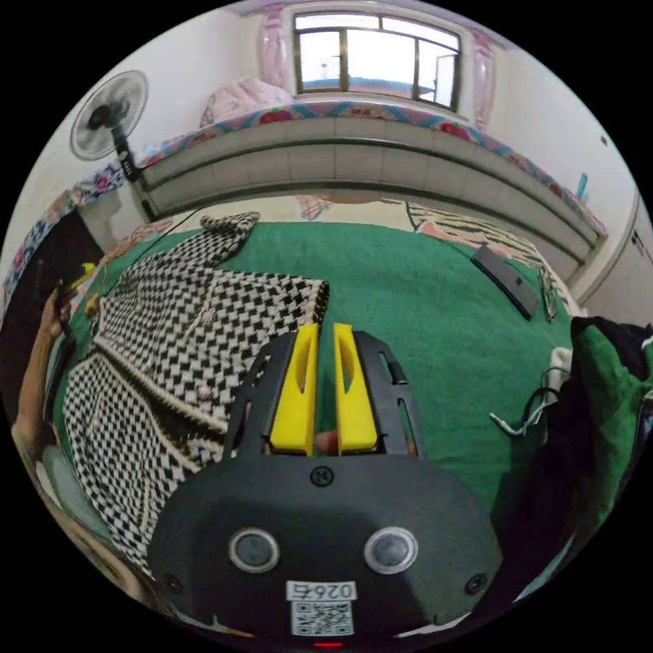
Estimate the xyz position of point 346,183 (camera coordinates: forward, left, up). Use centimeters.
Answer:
(80.3, -9.8, 74.7)

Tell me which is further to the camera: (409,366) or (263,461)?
(409,366)

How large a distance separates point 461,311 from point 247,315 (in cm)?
33.0

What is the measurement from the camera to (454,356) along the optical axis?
0.737 ft

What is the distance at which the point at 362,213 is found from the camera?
43.4 centimetres

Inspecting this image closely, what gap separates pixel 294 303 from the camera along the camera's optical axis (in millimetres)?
263

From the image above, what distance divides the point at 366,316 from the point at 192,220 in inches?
28.06

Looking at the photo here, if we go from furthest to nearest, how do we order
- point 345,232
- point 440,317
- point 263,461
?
point 345,232, point 440,317, point 263,461

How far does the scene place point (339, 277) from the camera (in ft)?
0.99

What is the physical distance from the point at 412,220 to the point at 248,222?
405 mm

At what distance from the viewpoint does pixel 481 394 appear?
0.643 ft

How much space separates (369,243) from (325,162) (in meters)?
0.79

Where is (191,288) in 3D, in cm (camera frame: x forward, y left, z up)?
(28.8, 24.4, 7.5)

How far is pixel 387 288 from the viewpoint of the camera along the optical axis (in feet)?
0.94

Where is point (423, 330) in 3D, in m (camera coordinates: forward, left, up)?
(0.247, -0.134, 0.001)

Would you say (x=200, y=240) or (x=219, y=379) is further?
(x=200, y=240)

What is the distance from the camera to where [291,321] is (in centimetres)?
25.0

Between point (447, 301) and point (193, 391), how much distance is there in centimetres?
39.0

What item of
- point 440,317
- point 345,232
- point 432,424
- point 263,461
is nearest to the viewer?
point 263,461

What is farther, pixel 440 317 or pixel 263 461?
pixel 440 317

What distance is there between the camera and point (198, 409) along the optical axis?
0.618ft

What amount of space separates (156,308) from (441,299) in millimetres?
519

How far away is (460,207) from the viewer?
75.8 centimetres
